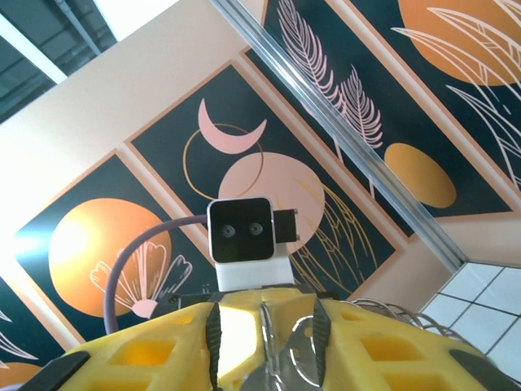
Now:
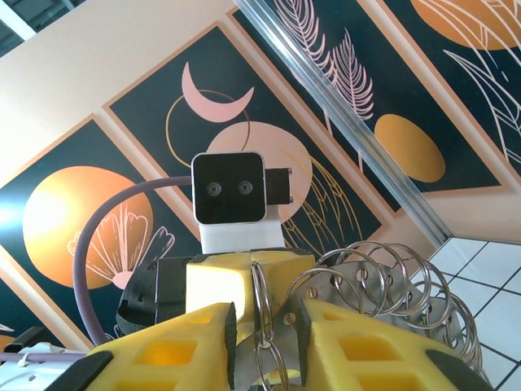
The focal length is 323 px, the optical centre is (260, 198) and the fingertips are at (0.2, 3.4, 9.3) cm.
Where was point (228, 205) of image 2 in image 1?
[241, 245]
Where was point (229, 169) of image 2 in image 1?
[241, 213]
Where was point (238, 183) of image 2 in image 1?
[250, 225]
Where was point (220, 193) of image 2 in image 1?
[233, 234]
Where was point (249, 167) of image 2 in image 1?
[259, 211]
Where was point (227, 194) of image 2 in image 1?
[240, 235]
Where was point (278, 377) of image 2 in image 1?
out of view
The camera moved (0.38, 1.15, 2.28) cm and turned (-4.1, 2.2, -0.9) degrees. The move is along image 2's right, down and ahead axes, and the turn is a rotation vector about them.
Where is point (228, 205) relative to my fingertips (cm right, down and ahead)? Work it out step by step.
Same point in image 1: (241, 245)
Lens distortion: small
Without the rotation = (241, 245) rotated by (4.1, -2.2, 0.9) degrees = (228, 221)
Shift in y = 221 - 205 = 16 px
Pixels from centre = 221 - 198 = 23 px
Depth = (focal length * move down - pixels from centre * move ahead) / shift = (323 * 1.15 - 23 * 2.28) / 16 = (371.45 - 52.44) / 16 = 319.01 / 16 = 19.9 cm
Right of the camera = (x - centre x) * depth / focal length = (228 - 260) * 19.9 / 323 = -2.0 cm
Down from the camera = (y - centre y) * depth / focal length = (205 - 198) * 19.9 / 323 = 0.4 cm
Offset = (right, down, depth) - fingertips = (-2.0, 0.4, 19.9) - (0.2, 3.4, 9.3) = (-2.2, -3.0, 10.6) cm
Between the fingers? no
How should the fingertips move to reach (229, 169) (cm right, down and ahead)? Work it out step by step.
Same point in image 1: (241, 213)
Lens distortion: small
Without the rotation = (241, 213) rotated by (4.1, -2.2, 0.9) degrees = (228, 189)
Shift in y = 189 - 169 = 20 px
Pixels from centre = 189 - 198 = -9 px
Depth = (focal length * move down - pixels from centre * move ahead) / shift = (323 * 1.15 - (-9) * 2.28) / 20 = (371.45 - (-20.52)) / 20 = 391.97 / 20 = 19.6 cm
Right of the camera = (x - centre x) * depth / focal length = (229 - 260) * 19.6 / 323 = -1.9 cm
Down from the camera = (y - centre y) * depth / focal length = (169 - 198) * 19.6 / 323 = -1.8 cm
Offset = (right, down, depth) - fingertips = (-1.9, -1.8, 19.6) - (0.2, 3.4, 9.3) = (-2.1, -5.2, 10.3) cm
Between the fingers? no
